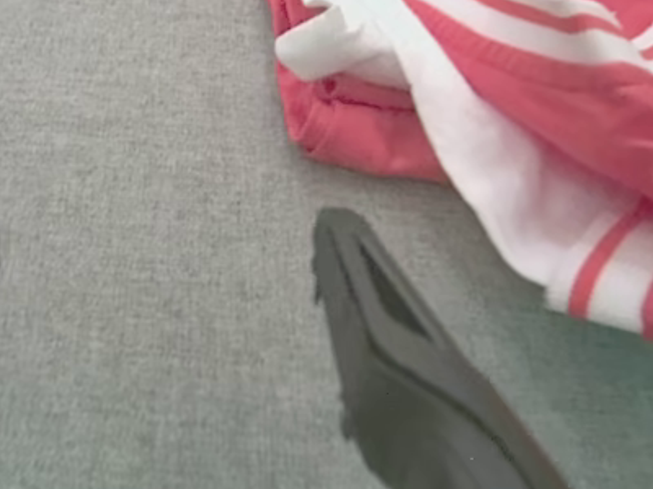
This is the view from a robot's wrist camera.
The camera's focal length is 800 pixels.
<question>Compute the depth of the surface at <7, 10> in camera coordinates. I need it in centimeters.</question>
<answer>21.8</answer>
<question>I'm trying to tell which is farther from the camera, the surface at <448, 429> or the surface at <137, 10>.</question>
<answer>surface at <137, 10></answer>
<question>Please verify whether the lens is less than 10 cm from the surface at <173, 367>. (yes/no)</question>
<answer>No.</answer>
<question>How far is the surface at <511, 289> from where the picture was taken? I need it in centimeters.</question>
<answer>19.2</answer>
